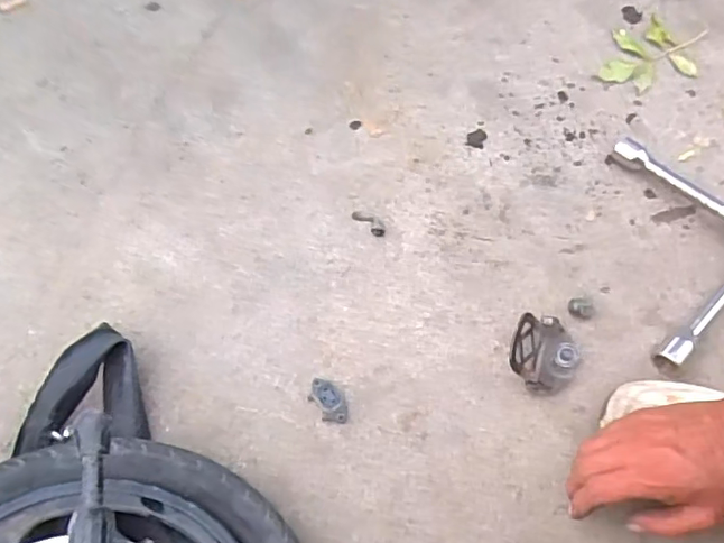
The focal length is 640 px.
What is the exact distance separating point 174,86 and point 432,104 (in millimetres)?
303

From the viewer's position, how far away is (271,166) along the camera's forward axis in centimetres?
70.6

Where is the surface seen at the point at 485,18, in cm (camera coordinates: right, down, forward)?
(15.5, -31.6, 79.9)

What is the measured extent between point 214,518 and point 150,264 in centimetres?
28.5

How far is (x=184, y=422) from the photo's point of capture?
592mm

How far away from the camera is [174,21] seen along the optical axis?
790 mm

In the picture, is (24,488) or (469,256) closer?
(24,488)

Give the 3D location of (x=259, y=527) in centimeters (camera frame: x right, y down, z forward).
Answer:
(-7.9, 19.7, 49.2)

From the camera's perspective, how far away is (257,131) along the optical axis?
727mm

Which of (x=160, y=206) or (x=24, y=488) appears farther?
(x=160, y=206)

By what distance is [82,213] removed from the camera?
0.689 meters

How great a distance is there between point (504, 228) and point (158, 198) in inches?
14.68

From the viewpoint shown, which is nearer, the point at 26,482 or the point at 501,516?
the point at 26,482

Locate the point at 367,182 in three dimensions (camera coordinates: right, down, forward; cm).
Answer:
(0.5, -9.7, 69.7)

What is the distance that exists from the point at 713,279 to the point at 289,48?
54.1 cm

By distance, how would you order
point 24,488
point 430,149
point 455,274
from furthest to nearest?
point 430,149 → point 455,274 → point 24,488

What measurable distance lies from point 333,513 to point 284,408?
0.103 m

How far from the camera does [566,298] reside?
0.637 m

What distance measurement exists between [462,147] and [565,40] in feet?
0.689

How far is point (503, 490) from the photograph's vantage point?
1.836 feet

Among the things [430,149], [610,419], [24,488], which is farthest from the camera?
[430,149]

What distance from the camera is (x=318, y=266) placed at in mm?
658

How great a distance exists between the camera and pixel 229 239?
669 mm
